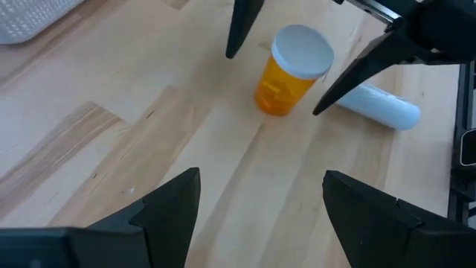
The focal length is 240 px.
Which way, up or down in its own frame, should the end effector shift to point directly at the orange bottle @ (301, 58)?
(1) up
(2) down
(1) up

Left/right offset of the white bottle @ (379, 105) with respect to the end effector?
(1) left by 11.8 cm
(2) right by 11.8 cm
(2) right by 11.8 cm

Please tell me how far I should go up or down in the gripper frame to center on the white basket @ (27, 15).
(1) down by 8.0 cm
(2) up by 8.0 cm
(2) up by 8.0 cm

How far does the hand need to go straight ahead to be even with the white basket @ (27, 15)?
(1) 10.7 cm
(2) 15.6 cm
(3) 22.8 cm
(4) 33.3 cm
(1) 10.7 cm

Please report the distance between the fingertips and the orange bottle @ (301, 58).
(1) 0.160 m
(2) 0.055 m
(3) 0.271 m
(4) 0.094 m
(4) 0.094 m

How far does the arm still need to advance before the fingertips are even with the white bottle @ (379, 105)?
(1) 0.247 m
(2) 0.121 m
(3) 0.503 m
(2) 0.121 m

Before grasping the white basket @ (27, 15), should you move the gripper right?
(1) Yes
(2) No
(2) No

